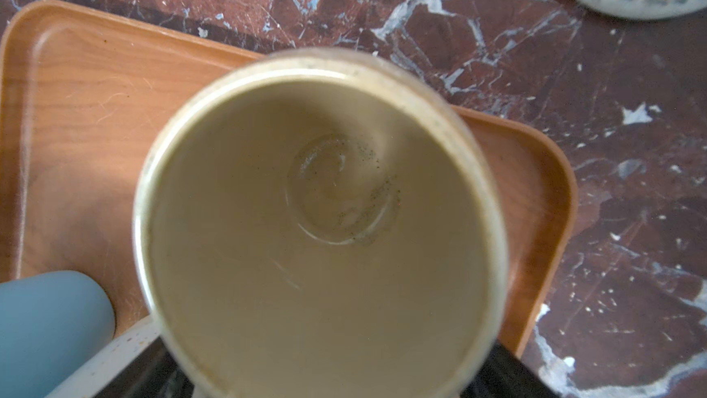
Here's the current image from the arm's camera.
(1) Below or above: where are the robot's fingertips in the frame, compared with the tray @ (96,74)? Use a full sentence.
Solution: The robot's fingertips appear below the tray @ (96,74) in the frame.
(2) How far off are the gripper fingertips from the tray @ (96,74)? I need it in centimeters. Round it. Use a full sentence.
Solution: The distance separating the tray @ (96,74) from the fingertips is 18 centimeters.
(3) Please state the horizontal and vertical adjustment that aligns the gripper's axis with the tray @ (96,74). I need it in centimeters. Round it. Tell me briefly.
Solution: You'd move 13 centimeters left and 6 centimeters up.
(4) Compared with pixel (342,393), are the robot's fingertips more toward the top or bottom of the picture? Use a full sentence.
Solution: The robot's fingertips are closer to the top edge than pixel (342,393).
